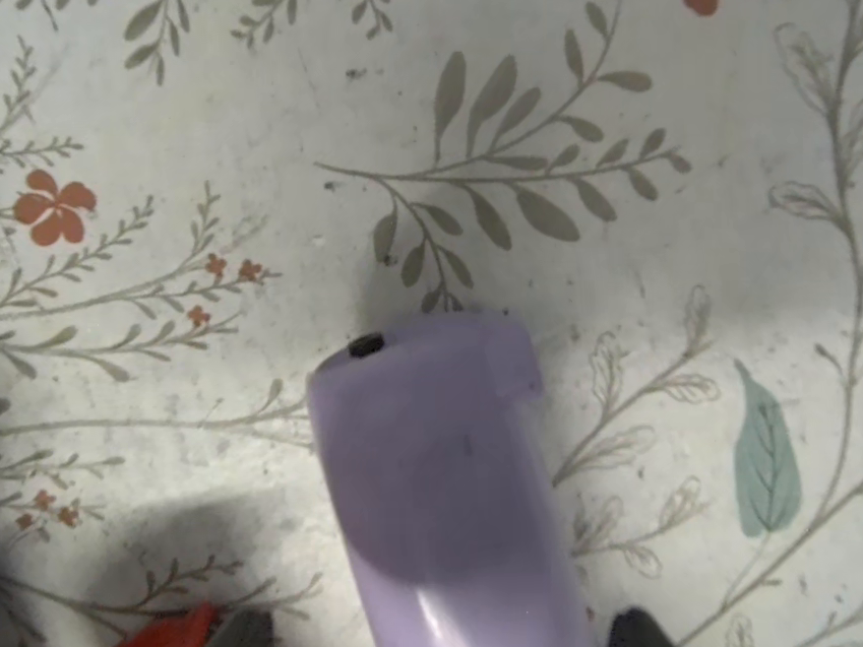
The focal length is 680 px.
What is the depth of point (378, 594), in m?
0.11
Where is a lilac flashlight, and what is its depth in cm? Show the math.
Location: (433, 468)
Opposite edges: (371, 629), (577, 587)
Size in the image = sqrt((577 - 371)^2 + (629 - 587)^2) = 210 px
Physical size ≈ 3.4 cm
Distance from the camera = focal length * physical size / size in the image = 680 * 3.4 / 210 = 11.0 cm
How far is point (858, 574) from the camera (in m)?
0.14
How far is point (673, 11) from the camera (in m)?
0.12
